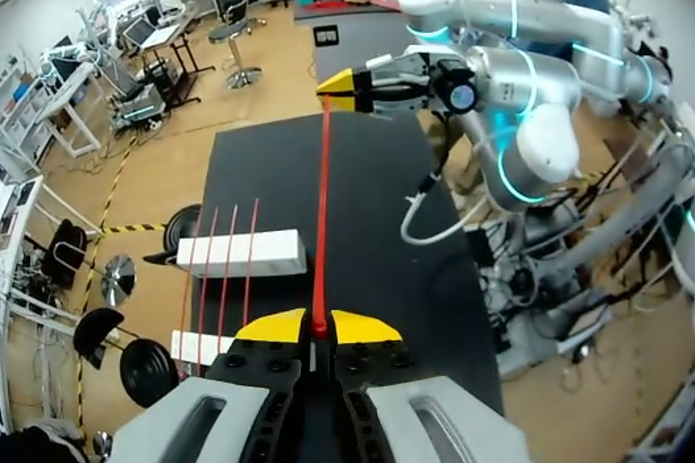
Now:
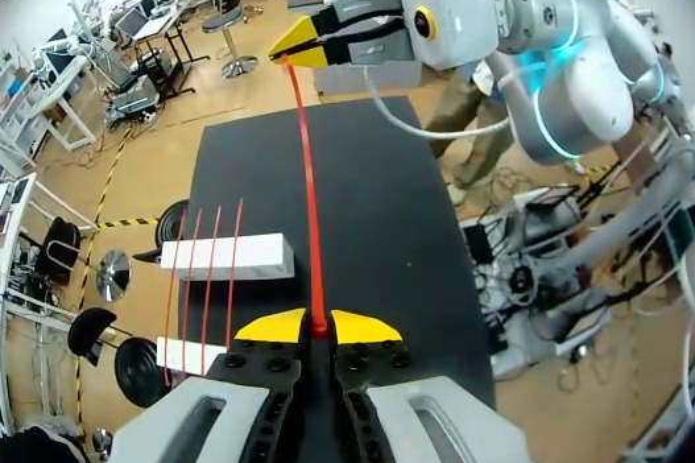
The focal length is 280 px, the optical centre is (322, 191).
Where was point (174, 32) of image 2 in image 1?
[180, 42]
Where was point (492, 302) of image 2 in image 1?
[494, 304]
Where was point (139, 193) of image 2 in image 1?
[145, 199]
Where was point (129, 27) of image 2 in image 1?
[137, 35]
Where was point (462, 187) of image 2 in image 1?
[463, 194]
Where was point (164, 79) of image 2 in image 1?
[169, 88]
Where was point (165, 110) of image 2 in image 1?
[171, 118]
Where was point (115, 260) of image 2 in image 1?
[120, 265]
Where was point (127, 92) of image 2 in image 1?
[133, 101]
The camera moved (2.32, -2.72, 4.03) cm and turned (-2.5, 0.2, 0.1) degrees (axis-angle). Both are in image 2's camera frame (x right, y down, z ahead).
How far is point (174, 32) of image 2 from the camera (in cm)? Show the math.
Same point in image 1: (180, 42)
Lens distortion: too large to triangulate
Depth ≈ 317.0 cm
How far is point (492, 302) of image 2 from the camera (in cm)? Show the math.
Same point in image 1: (494, 304)
Lens distortion: too large to triangulate
Depth ≈ 104.3 cm
